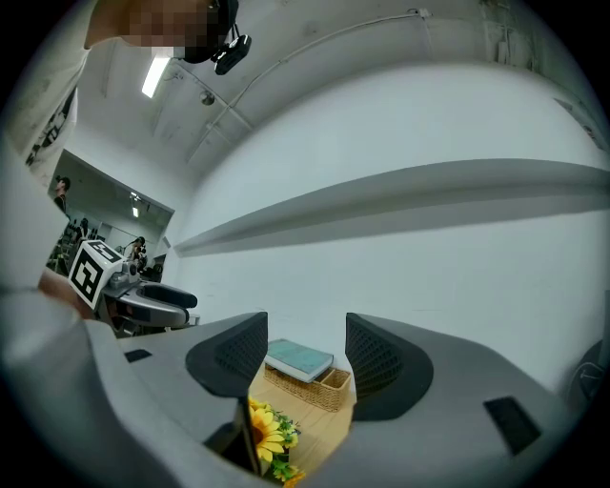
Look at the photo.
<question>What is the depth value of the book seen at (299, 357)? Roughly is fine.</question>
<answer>The depth is 415 mm.</answer>
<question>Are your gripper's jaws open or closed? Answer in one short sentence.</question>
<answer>My gripper's jaws are open.</answer>
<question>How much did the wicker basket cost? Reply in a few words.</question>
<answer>Can't tell from the photo.</answer>
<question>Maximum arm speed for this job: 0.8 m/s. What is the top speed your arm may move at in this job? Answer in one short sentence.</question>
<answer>My arm may move at up to 0.8 m/s.</answer>
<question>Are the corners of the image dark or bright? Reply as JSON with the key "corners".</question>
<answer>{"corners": "dark"}</answer>
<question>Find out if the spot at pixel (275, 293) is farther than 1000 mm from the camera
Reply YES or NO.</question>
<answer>NO</answer>
